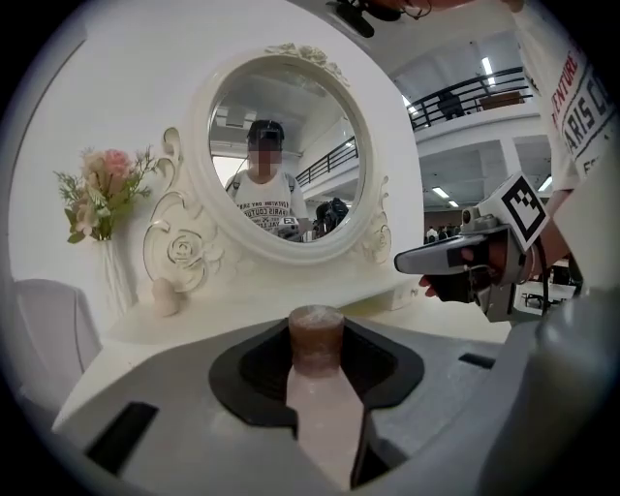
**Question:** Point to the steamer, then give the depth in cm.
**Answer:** The camera can't see the steamer from here.

**Question:** distance from camera to the small bottle? Tell me briefly.
**Answer:** Its depth is about 7.5 cm.

